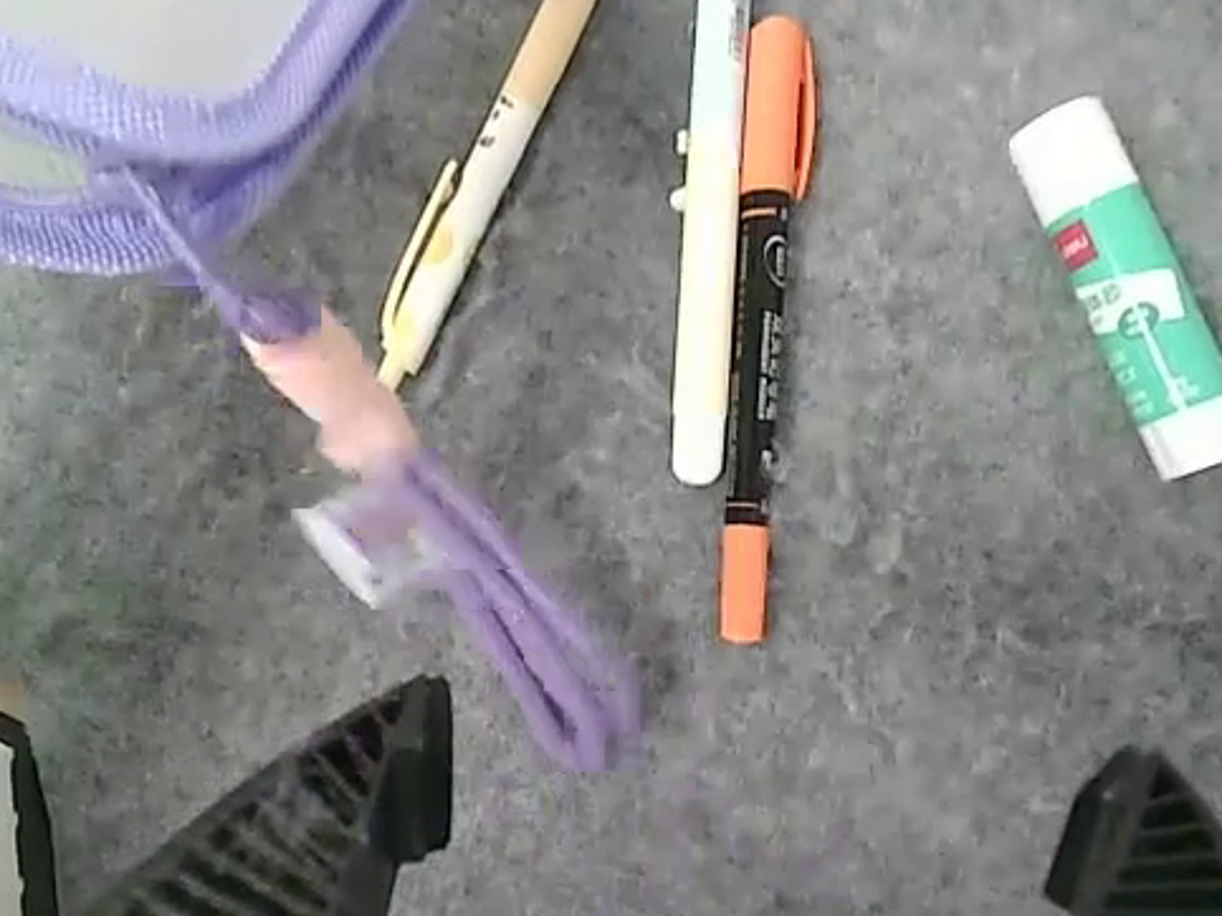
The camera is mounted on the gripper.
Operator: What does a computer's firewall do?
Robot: Filters network traffic
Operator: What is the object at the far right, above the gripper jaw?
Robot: A green and white glue stick
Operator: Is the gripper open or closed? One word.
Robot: Open
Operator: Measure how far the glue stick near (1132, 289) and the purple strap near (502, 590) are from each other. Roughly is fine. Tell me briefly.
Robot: Just about 15 centimetres.
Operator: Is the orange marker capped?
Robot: Yes, the orange marker has its cap on.
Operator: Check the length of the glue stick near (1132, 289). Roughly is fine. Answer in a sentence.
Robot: I'd say 8 centimetres.
